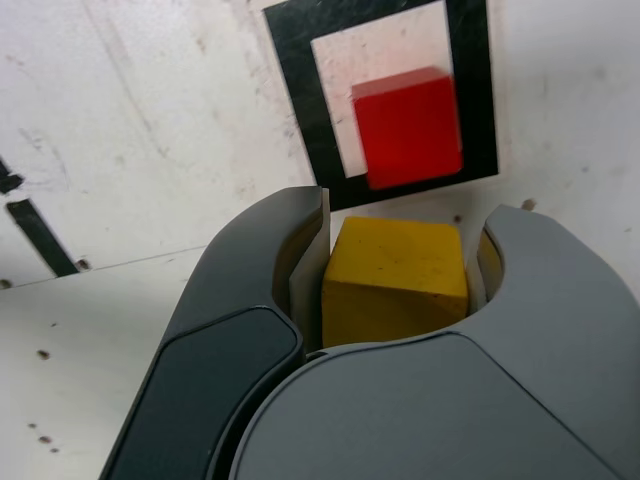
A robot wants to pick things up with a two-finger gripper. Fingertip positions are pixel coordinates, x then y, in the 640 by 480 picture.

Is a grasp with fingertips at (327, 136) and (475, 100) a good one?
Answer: Yes

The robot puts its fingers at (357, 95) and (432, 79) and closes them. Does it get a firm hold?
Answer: No

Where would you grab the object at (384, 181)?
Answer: [[337, 136], [466, 105]]

